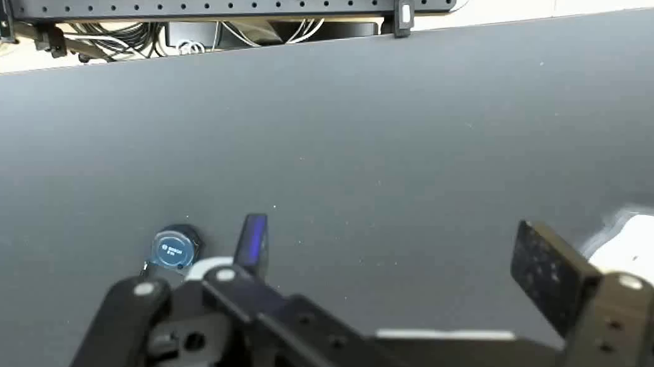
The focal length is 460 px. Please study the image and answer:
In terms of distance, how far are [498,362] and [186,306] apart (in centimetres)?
7.0

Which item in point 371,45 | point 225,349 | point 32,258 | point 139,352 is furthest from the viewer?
point 32,258

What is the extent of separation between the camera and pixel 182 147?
1.999ft

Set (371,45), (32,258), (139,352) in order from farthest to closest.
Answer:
(32,258), (371,45), (139,352)

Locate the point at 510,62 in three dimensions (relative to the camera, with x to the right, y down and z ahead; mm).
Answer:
(232, -154, 593)

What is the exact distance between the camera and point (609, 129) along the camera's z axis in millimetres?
608

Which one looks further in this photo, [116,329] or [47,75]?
[47,75]

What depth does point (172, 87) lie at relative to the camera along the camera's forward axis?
59.7 centimetres

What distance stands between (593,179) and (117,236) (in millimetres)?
646

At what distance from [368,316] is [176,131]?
36.7cm

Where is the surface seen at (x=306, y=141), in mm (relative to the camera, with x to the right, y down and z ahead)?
(-28, -56, 609)

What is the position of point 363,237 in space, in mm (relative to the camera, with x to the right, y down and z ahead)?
(49, 74, 631)

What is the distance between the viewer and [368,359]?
0.079 m

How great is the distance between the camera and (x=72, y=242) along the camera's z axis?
631mm

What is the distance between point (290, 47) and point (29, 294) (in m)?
0.512

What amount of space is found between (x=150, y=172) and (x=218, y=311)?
21.73 inches

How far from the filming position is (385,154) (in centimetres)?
61.2

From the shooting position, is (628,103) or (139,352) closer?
(139,352)

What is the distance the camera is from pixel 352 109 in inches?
23.71

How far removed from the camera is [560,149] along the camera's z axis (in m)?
0.612

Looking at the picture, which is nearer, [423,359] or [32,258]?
[423,359]

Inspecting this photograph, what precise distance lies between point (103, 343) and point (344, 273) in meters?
0.564

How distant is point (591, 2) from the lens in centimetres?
108.3
